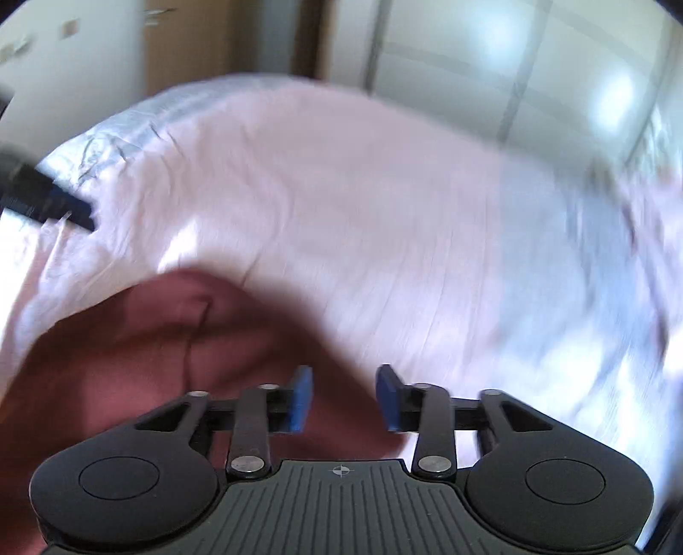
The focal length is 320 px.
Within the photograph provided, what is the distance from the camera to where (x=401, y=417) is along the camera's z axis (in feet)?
0.323

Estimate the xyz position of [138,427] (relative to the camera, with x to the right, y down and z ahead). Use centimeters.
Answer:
(-5.4, 3.4, 6.6)

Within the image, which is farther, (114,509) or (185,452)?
(185,452)

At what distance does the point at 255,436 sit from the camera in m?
0.067

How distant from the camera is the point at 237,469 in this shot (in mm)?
55

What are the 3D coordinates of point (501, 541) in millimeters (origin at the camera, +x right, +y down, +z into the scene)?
(25, 39, 35)

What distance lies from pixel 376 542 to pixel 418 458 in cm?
2.6

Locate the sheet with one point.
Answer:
(363, 205)

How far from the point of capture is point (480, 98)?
150.2cm

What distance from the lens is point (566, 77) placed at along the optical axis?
1.155 metres

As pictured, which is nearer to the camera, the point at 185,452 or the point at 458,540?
the point at 458,540

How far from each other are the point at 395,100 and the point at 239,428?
211.0 centimetres

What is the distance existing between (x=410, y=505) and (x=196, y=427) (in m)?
0.055

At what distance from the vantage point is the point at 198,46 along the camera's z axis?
5.741ft

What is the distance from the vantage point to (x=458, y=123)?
167.5cm

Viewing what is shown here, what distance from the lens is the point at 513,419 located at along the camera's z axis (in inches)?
3.06

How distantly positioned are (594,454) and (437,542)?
4.4cm
